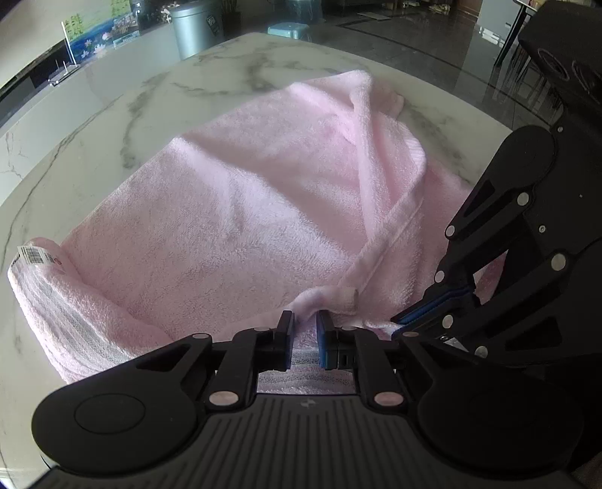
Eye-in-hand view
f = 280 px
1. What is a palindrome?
A palindrome is a word or phrase that reads the same forwards and backwards.
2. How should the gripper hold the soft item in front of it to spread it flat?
Pinch an edge and pull gently.
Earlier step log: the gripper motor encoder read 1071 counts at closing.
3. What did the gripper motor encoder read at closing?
1071 counts
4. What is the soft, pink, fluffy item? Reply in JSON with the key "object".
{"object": "towel"}
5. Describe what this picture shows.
A black robot gripper is pinching a crumpled pink towel on a pale marble-patterned round table, with another black gripper at the right and a room with a dark shiny floor behind.
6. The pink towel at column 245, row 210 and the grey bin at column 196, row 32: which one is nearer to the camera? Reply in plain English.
the pink towel
